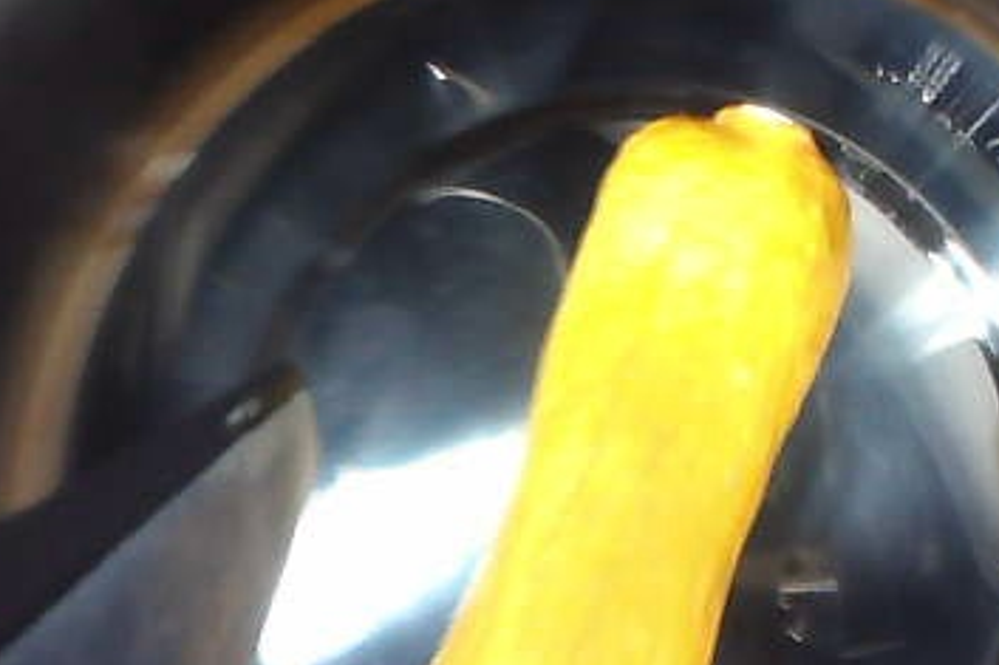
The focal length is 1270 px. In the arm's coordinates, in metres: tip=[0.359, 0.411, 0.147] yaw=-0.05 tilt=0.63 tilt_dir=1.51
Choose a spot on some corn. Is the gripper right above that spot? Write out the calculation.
Corn: at (649, 454)
Going straight down, the gripper lands at: (650, 411)
Offset right in the picture ≈ -0.001 m
Offset up in the picture ≈ -0.005 m
Picture right, in the arm's axes = (cos(yaw), sin(yaw)) = (cos(-0.05), sin(-0.05)) = (0.999, -0.050)
Picture up, in the arm's axes = (-sin(yaw), cos(yaw)) = (0.050, 0.999)
Move = offset right · picture right + offset up · picture up = -0.001 · (0.999, -0.050) + (-0.005) · (0.050, 0.999) = (-0.001, -0.005) m
Goal = tip + move = (0.359, 0.411) + (-0.001, -0.005) = (0.358, 0.406) m
Distance to move = √((-0.001)² + (-0.005)²) = 0.005 m
Lined up (within 0.02 m)? 0.005 < 0.02, so yes
